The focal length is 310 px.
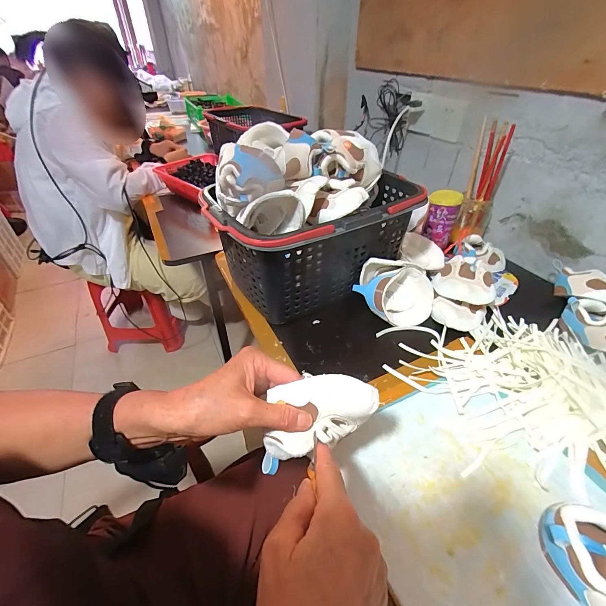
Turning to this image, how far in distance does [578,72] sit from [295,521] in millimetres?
769

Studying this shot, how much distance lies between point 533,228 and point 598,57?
0.283 meters

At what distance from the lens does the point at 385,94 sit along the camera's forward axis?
84.1cm

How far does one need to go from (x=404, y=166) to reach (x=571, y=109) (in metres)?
0.415

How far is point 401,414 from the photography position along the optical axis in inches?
16.17

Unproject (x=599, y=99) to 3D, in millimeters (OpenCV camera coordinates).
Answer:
(486, -333, 514)

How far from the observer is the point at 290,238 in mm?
418

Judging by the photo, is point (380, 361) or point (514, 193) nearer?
point (380, 361)

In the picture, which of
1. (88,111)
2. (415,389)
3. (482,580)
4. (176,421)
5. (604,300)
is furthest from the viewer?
(88,111)

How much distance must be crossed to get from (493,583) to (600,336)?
41.3cm

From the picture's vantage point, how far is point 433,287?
1.826 feet

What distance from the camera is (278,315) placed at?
53.3 cm

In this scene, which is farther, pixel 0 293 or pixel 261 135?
pixel 0 293

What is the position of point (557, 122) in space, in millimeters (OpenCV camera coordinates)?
(467, -332, 577)

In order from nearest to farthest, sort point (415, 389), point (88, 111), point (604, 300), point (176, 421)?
point (176, 421) → point (415, 389) → point (604, 300) → point (88, 111)

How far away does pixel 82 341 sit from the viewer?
153.6 cm

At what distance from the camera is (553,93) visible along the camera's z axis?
22.28 inches

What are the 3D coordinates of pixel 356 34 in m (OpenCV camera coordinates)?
(0.165, -0.834, 0.974)

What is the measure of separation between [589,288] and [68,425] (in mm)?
744

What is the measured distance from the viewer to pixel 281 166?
468mm

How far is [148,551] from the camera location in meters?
0.397

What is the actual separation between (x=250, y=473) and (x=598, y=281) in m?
0.660

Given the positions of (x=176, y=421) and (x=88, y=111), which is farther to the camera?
(x=88, y=111)
